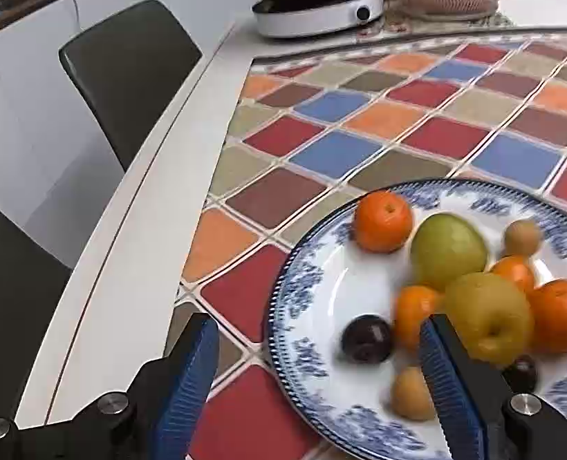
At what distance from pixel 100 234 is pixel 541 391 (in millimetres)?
383

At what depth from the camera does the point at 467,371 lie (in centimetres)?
8.4

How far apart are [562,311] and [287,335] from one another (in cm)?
15.3

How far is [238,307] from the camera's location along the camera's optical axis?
0.931 ft

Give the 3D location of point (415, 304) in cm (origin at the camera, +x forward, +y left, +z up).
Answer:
(21.3, -6.8, -4.0)

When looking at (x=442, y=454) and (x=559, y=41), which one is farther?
(x=559, y=41)

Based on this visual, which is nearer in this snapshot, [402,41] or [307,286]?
[307,286]

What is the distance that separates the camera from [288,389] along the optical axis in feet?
0.704

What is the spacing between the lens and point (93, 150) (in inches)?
44.49

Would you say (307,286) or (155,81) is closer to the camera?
(307,286)

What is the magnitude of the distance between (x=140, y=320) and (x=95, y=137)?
3.320ft

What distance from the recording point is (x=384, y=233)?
267mm

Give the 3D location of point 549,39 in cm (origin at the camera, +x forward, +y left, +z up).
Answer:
(52.7, -41.6, 30.2)

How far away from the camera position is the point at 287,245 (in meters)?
0.319

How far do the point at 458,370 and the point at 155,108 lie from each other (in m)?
0.804

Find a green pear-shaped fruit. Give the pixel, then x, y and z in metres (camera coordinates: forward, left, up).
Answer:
(449, 248), at (0.221, -0.090, -0.011)

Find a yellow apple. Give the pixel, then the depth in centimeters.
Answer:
(489, 314), 17.6 centimeters

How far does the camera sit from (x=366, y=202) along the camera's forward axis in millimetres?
278

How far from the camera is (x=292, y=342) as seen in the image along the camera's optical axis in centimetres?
23.9
